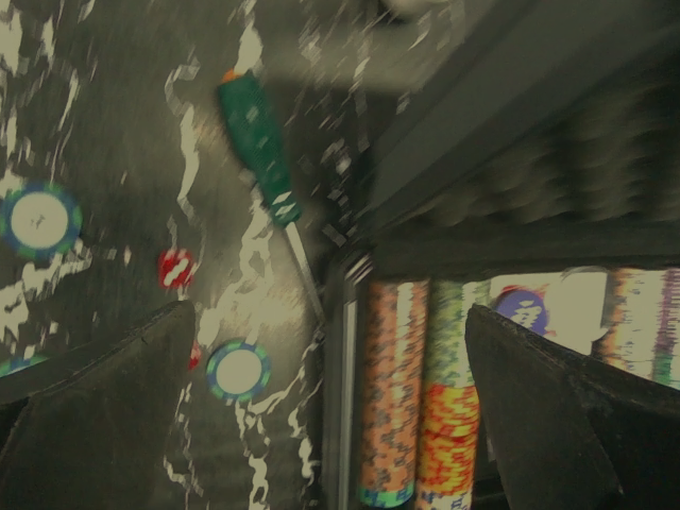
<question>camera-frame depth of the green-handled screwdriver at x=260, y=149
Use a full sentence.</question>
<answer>The camera is separated from the green-handled screwdriver at x=260, y=149 by 9.9 inches.</answer>
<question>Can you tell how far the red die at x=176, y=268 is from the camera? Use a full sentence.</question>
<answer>The red die at x=176, y=268 is at a depth of 10.6 inches.</answer>
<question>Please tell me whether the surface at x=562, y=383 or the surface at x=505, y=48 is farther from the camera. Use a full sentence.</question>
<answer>Between the surface at x=562, y=383 and the surface at x=505, y=48, the greater distance from the camera belongs to the surface at x=505, y=48.</answer>
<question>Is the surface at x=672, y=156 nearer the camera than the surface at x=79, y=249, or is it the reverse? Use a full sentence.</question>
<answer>Of the two, the surface at x=672, y=156 and the surface at x=79, y=249, the one nearest the camera is the surface at x=672, y=156.</answer>
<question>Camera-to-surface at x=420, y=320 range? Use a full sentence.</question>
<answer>The distance between the lens and the surface at x=420, y=320 is 10.8 inches.</answer>
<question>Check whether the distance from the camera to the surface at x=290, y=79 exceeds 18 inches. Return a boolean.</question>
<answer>false</answer>
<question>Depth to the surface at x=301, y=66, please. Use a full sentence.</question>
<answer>The surface at x=301, y=66 is at a depth of 10.8 inches.</answer>
